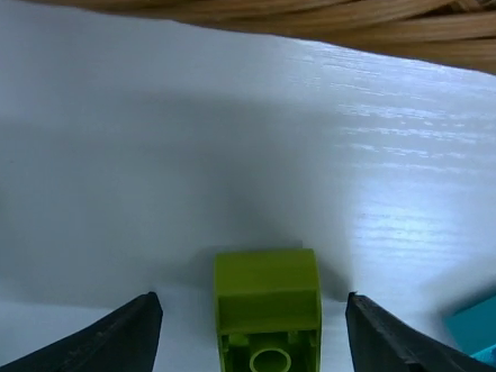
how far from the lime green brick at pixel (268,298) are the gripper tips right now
2.0 cm, roughly.
